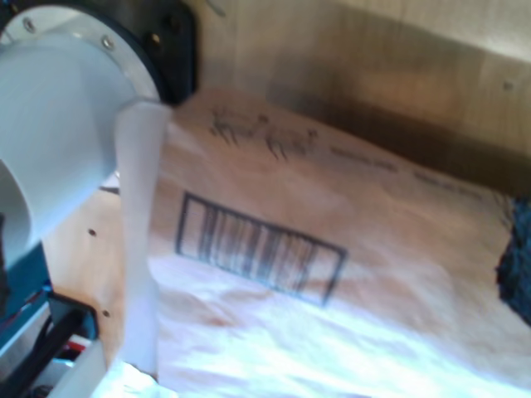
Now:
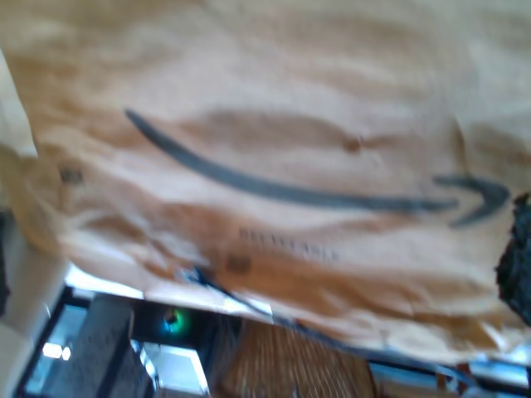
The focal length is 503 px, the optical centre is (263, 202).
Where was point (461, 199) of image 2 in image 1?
out of view
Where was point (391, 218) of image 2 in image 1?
out of view
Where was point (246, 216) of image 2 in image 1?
out of view
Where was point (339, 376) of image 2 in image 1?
out of view
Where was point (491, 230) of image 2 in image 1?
out of view
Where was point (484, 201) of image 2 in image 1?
out of view
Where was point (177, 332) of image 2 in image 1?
out of view
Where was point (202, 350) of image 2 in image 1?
out of view
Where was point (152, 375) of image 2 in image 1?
out of view
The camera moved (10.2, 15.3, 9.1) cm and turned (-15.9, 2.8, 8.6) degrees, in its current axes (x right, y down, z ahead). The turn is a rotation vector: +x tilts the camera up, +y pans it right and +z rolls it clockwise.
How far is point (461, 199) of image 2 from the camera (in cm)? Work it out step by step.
In image 1: out of view, so can't triangulate
Depth ≈ 36.2 cm
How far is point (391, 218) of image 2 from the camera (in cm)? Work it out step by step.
In image 1: out of view, so can't triangulate
Depth ≈ 39.5 cm
